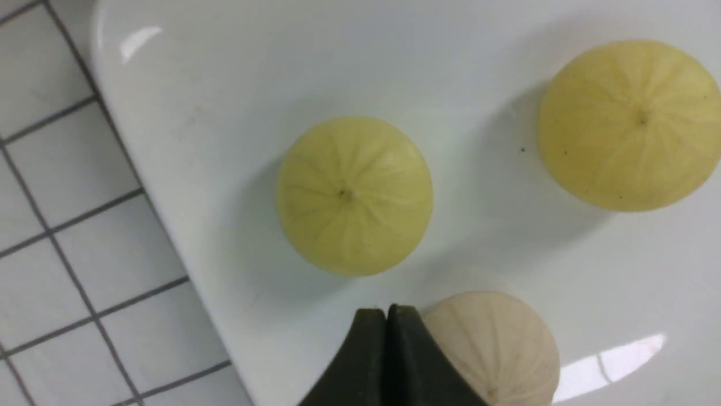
Measured from the camera, the pale yellow-green bun near <355, 195> is 6 in away.
The spot at <687, 133> sits 6 in from the camera.
The camera is separated from the white square plate near <221, 99> by 8 in.
From the viewpoint of this photo, the spot at <36, 340> is 9 in away.
The distance from the white square plate near <221, 99> to the pale yellow-green bun near <355, 195> is 3 in.
Measured from the camera, the farther of the spot at <692, 186> and the spot at <292, 343> is the spot at <292, 343>.
The distance separating the spot at <687, 133> and the spot at <292, 343> is roughly 6 in.
